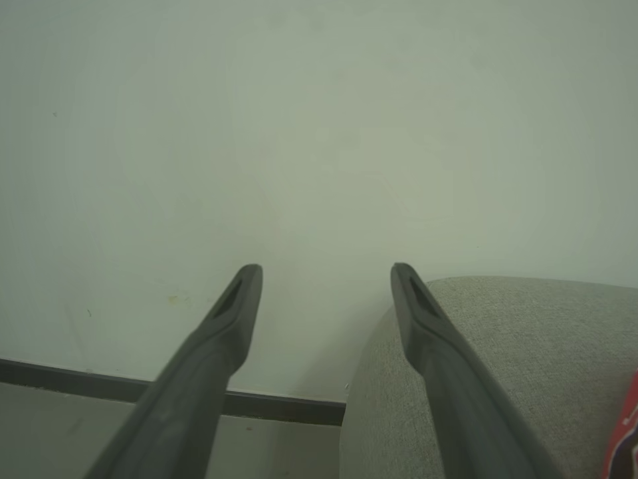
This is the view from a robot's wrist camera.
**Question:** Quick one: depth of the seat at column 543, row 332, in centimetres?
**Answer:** 21.7 cm.

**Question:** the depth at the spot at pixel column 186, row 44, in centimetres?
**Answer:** 30.8 cm.

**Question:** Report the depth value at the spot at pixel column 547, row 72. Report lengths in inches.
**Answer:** 11.1 in.

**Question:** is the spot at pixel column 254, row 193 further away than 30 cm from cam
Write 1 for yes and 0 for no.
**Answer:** 1

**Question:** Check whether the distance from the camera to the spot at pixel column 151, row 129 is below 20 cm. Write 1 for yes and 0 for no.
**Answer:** 0

